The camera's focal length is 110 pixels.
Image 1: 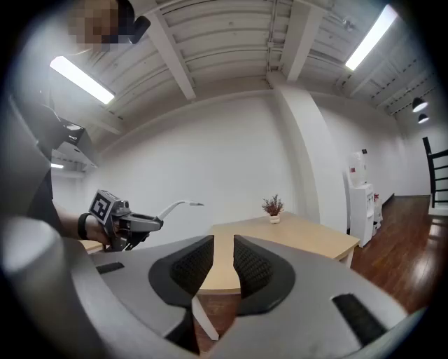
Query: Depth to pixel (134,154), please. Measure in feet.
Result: 5.4 ft.
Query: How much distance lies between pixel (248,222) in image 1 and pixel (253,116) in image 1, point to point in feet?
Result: 5.0 ft.
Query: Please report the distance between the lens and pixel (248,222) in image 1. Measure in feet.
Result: 3.9 ft.
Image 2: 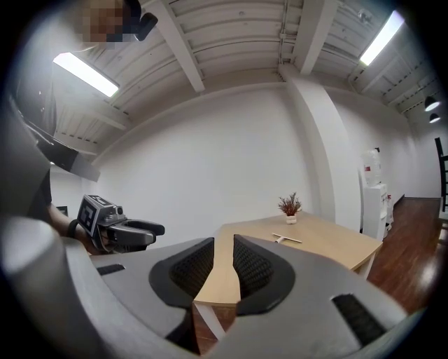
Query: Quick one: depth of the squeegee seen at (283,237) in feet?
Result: 2.1 ft.
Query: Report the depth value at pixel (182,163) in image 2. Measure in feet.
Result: 4.8 ft.
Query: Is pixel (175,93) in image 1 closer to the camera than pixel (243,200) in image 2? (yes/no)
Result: No.
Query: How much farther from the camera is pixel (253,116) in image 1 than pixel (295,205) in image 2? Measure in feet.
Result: 2.1 ft.
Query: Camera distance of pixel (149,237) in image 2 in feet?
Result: 0.5 ft.
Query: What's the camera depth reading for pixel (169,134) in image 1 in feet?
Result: 5.2 ft.
